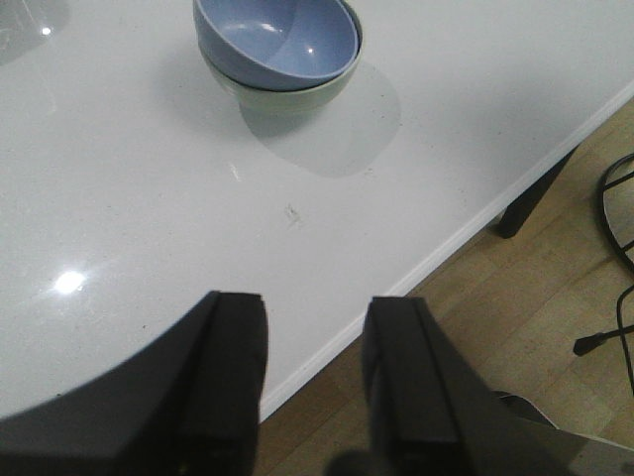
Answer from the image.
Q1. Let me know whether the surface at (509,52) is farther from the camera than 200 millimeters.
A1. Yep

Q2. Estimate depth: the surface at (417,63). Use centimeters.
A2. Roughly 46.0 centimeters

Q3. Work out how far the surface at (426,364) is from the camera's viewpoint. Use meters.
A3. Roughly 0.089 meters

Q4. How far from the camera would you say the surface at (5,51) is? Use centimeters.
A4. Roughly 45.0 centimeters

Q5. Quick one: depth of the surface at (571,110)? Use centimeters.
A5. Roughly 43.7 centimeters

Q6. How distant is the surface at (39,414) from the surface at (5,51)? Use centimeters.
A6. Roughly 48.9 centimeters

